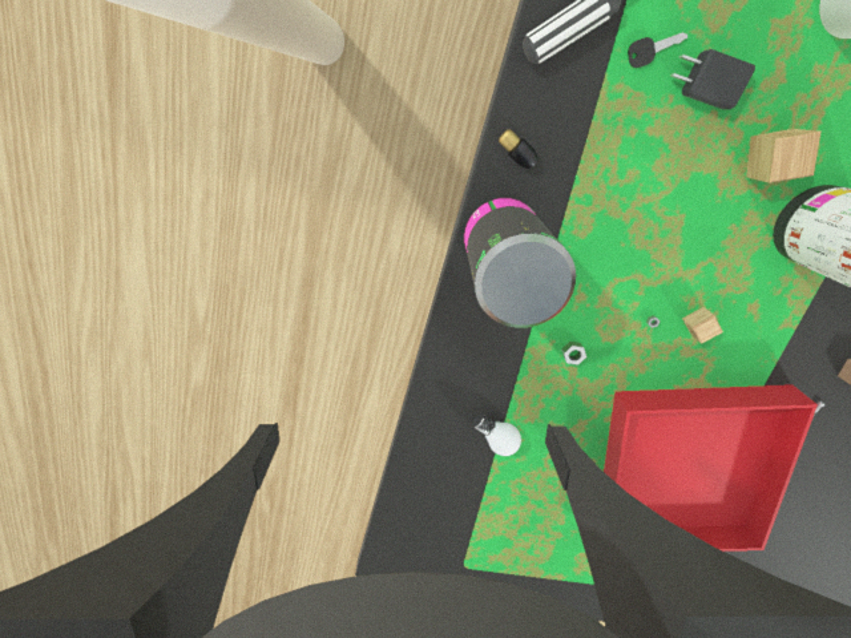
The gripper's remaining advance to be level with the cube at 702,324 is 265mm.
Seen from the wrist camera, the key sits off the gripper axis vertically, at 135mm up.
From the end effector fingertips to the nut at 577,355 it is 352mm.
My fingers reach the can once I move 65mm right, 2mm up and 168mm forward.
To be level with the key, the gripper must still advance 278mm.
